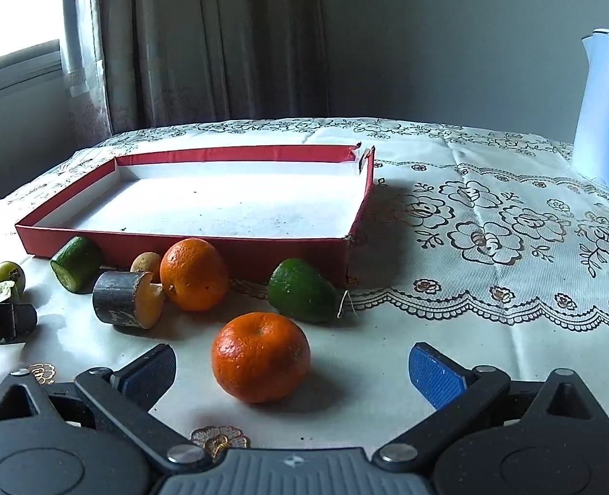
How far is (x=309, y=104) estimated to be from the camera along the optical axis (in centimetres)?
128.4

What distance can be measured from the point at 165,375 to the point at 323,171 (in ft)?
0.973

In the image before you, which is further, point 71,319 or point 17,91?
point 17,91

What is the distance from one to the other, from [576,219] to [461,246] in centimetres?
16.6

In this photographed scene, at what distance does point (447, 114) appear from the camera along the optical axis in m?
1.073

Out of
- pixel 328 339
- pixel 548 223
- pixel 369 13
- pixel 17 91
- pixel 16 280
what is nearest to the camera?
pixel 328 339

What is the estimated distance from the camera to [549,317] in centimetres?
18.7

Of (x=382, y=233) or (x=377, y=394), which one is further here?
(x=382, y=233)

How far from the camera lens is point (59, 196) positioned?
0.324 m

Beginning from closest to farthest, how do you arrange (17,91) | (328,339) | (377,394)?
(377,394) → (328,339) → (17,91)

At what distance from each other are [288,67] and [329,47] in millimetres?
198

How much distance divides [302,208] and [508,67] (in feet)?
3.224

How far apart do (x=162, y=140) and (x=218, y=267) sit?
0.474 m

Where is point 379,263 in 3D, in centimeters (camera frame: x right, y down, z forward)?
(5.2, 1.1, 24.8)

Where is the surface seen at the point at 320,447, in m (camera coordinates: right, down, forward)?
(0.007, 0.083, 0.135)

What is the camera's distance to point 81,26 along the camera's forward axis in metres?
0.622

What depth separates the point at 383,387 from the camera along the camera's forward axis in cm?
16.0

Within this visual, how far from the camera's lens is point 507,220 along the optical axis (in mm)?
289

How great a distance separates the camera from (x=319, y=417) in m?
0.148

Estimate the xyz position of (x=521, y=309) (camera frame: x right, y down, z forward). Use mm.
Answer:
(135, 37, 194)

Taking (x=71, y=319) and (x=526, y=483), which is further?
(x=71, y=319)

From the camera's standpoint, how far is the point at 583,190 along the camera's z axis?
0.354m

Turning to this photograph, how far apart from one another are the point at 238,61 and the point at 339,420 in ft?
3.330
